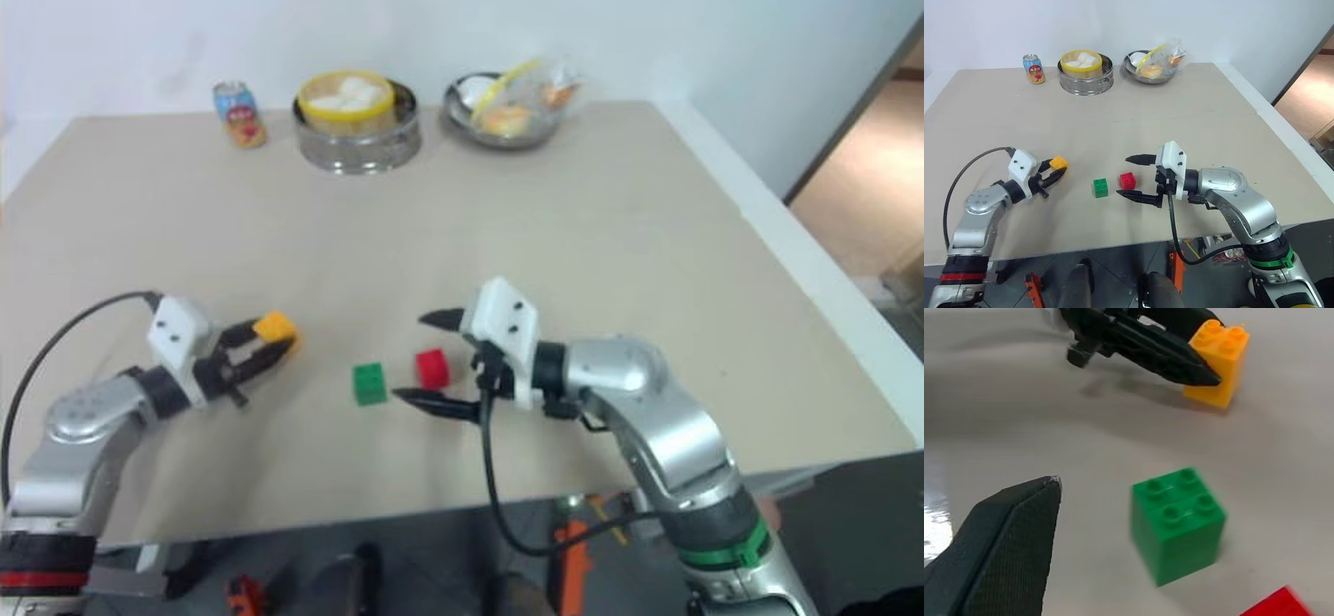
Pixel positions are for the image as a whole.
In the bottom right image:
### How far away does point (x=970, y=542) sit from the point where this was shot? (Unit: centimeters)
The depth is 7.0 centimeters.

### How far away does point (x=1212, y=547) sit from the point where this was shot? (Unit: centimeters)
The depth is 17.9 centimeters.

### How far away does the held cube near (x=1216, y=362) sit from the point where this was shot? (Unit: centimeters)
The depth is 25.1 centimeters.

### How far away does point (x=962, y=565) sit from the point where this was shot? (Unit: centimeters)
The depth is 6.5 centimeters.

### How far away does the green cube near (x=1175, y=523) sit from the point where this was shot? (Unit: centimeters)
The depth is 16.2 centimeters.

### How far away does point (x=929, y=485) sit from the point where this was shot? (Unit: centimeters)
The depth is 22.5 centimeters.

